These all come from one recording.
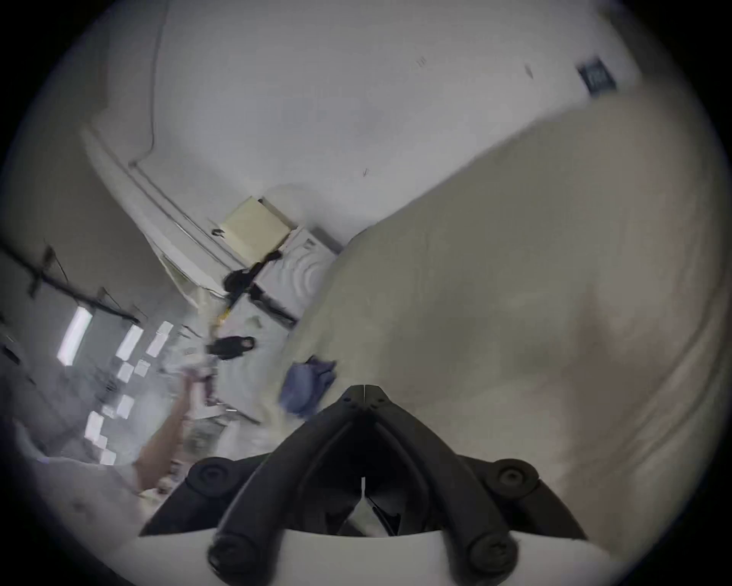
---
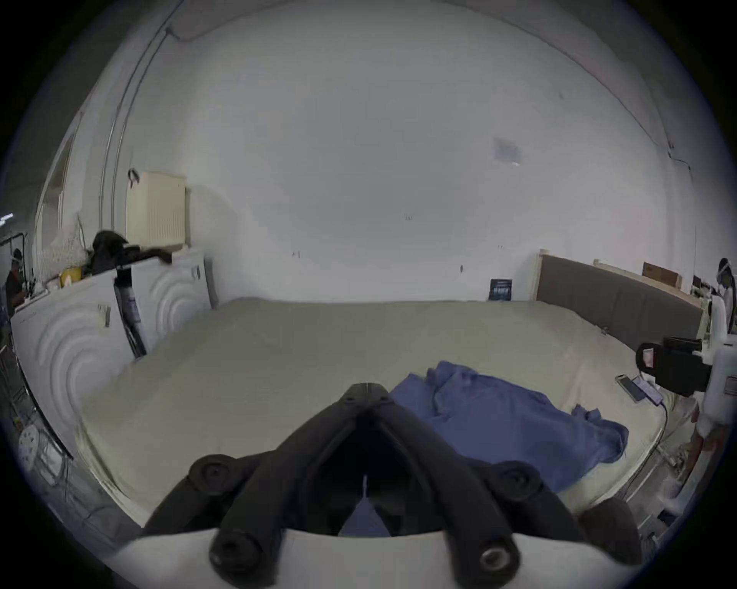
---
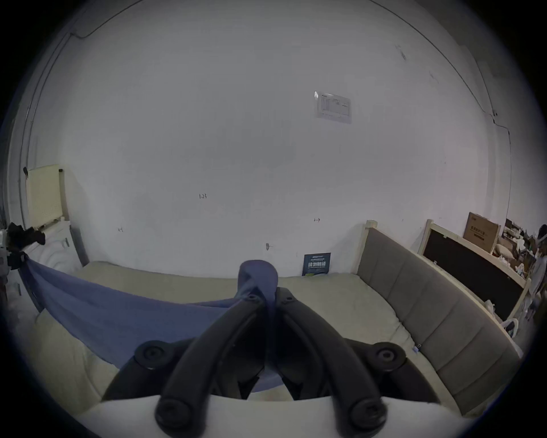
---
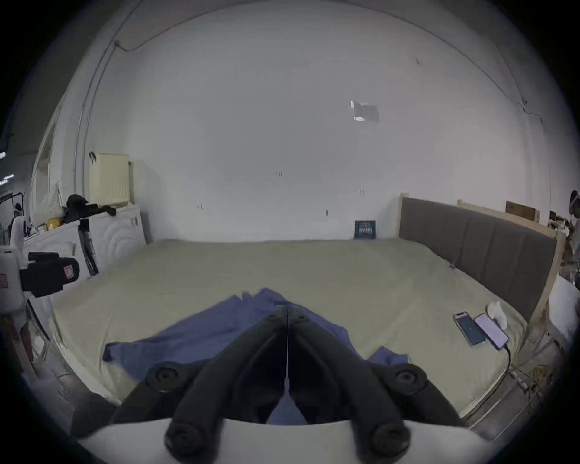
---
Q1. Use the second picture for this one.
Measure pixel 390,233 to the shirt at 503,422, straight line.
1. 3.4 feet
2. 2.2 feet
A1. 1

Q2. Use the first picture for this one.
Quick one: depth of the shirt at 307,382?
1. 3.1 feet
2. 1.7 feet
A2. 2

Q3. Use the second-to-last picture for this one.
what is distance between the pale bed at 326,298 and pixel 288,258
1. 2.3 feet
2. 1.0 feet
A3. 2

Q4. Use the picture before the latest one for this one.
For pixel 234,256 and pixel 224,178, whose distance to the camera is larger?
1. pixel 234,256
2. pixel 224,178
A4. 1

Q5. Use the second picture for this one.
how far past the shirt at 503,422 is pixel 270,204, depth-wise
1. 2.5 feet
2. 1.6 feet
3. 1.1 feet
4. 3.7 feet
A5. 1

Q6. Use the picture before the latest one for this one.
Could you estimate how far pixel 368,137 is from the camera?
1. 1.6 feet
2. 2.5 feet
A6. 2

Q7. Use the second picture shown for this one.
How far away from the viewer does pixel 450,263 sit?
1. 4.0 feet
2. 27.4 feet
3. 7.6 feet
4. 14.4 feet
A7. 1

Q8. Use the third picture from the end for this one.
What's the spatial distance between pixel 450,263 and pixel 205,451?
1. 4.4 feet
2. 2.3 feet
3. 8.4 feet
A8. 1

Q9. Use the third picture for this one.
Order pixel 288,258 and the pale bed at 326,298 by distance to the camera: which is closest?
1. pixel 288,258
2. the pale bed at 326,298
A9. 2

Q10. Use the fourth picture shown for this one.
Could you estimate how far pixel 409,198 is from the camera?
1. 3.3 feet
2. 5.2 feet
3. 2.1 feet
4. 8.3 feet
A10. 1

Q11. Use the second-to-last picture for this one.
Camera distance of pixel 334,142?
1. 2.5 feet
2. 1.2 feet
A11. 1

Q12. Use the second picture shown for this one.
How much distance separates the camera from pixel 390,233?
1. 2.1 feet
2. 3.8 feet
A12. 2

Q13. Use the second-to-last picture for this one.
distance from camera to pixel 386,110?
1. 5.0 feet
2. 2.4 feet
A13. 2

